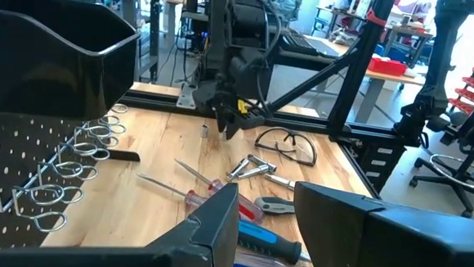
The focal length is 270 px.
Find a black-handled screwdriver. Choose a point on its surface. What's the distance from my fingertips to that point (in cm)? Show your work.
Where the fingertips would meet: pixel (270, 196), depth ≈ 11.0 cm
Black-handled screwdriver: pixel (258, 240), depth ≈ 37.0 cm
Ahead = object depth - fingertip depth = 37.0 - 11.0 = 26.0 cm
Right of the fingertips ≈ 0.8 cm
Down from the fingertips ≈ 10.7 cm
Distance = √(ahead² + right² + down²) = √(26.0² + 0.8² + 10.7²) = 28.1 cm
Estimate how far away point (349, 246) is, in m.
0.066
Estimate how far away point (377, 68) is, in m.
2.152
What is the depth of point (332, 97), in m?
3.622
